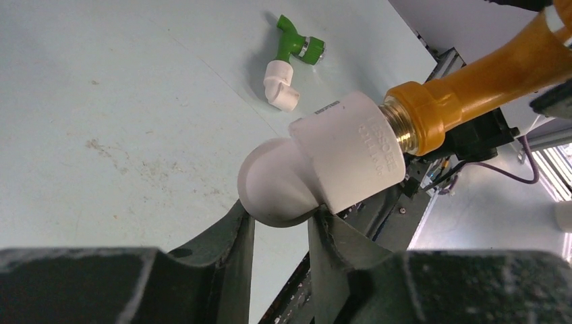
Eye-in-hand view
Sorting items by how far they are from the camera, farthest first, does the white elbow fitting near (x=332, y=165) come after the green faucet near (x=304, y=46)?
A) yes
B) no
A)
If a background remover erased everything farther away than the nearer of the white elbow fitting and the green faucet, would the white elbow fitting survive?
A) no
B) yes
B)
